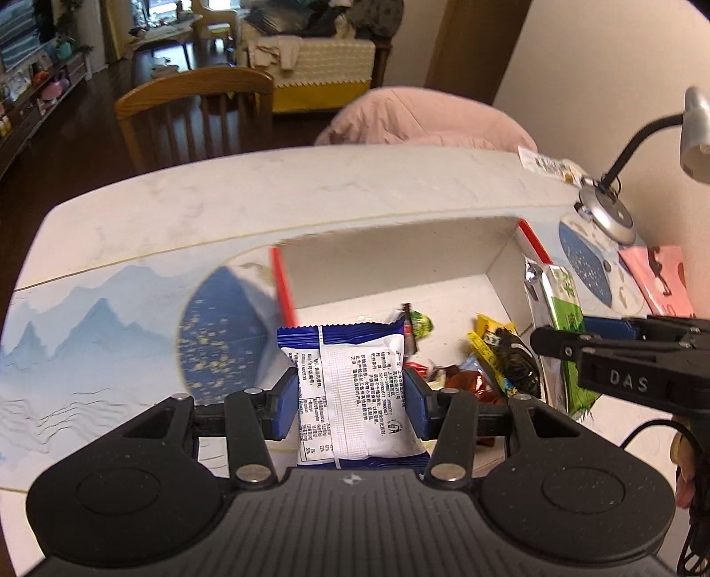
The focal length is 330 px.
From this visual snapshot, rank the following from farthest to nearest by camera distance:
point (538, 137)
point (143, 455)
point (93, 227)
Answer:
point (538, 137)
point (93, 227)
point (143, 455)

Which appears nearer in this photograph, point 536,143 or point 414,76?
point 536,143

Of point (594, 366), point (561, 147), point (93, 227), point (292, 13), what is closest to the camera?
point (594, 366)

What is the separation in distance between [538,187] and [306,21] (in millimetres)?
2040

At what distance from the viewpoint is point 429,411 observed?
103 millimetres

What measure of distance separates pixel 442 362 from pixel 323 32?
6.312 ft

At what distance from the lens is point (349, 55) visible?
1478 millimetres

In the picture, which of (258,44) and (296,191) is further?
(258,44)

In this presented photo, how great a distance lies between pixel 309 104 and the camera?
1698mm

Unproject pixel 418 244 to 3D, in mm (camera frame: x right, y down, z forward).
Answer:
(68, -52, 331)

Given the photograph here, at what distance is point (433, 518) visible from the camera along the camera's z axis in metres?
0.05

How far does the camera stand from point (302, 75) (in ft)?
4.98

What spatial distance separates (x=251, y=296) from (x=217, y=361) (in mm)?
84

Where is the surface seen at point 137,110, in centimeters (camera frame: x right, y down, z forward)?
(-55.9, -48.5, 63.6)

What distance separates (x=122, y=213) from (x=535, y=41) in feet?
4.05

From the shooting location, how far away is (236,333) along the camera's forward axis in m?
0.34

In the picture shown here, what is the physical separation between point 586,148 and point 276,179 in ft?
2.88

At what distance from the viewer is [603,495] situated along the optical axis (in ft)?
0.14

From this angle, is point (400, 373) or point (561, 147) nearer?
point (400, 373)

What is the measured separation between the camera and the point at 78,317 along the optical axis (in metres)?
0.31

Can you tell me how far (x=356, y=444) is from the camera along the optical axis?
0.441ft

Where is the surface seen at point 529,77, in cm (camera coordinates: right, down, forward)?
(59.9, -73.8, 82.3)

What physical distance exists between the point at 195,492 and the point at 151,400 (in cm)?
29.5
